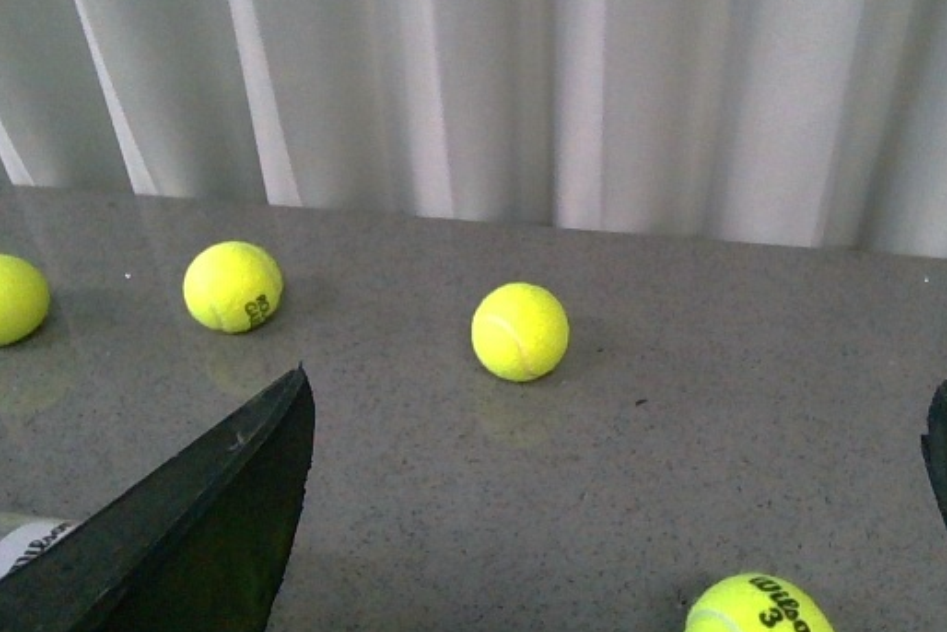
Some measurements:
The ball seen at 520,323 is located 40.2 cm from the end effector's fingertips.
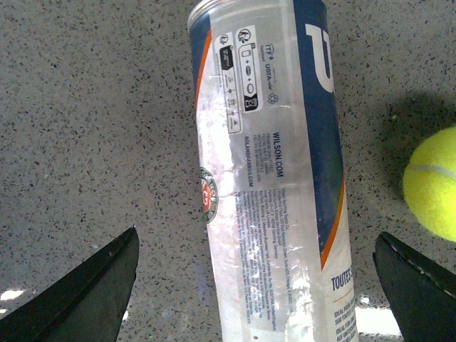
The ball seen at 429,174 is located 11.3 cm from the end effector's fingertips.
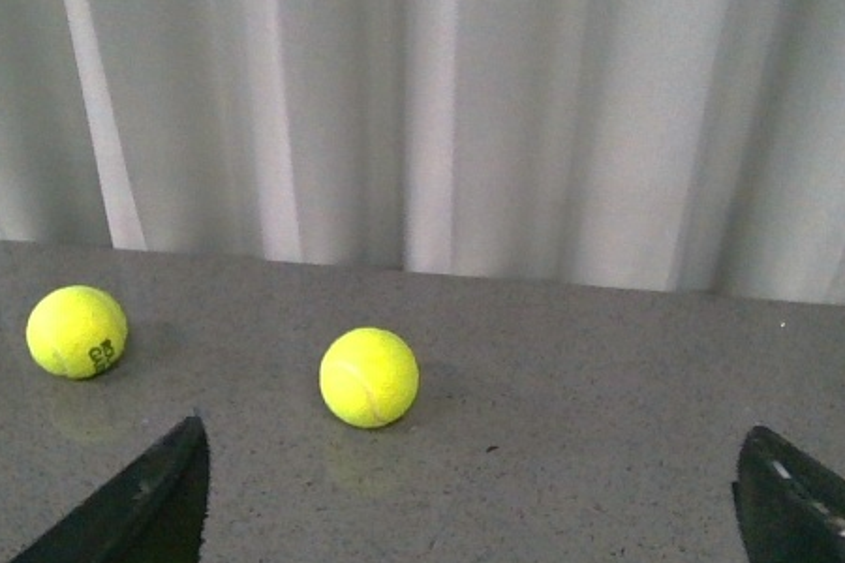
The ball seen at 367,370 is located 40.3 cm from the end effector's fingertips.
